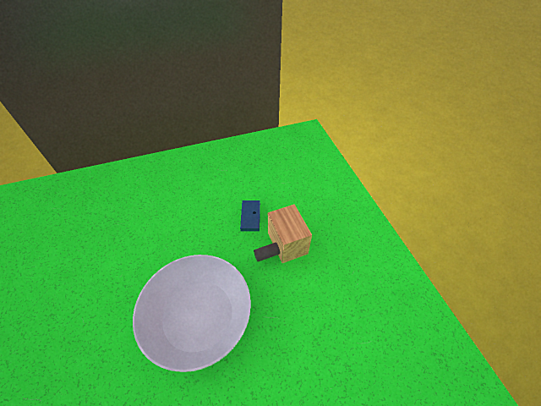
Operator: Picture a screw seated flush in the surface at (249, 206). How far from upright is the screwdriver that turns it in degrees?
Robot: 0
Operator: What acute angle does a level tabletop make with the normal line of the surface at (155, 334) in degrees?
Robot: 52
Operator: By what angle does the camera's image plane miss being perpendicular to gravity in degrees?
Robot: 38
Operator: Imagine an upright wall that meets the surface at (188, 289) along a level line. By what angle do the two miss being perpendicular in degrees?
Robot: 2
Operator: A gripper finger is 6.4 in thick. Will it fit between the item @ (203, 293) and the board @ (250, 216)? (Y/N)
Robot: N.
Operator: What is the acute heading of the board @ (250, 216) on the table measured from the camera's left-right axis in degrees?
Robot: 90
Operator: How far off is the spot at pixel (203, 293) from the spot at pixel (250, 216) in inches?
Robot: 5.9
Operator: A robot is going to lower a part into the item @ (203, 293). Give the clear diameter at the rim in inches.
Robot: 5.8
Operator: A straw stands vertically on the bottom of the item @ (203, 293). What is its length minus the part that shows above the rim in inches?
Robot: 1.4
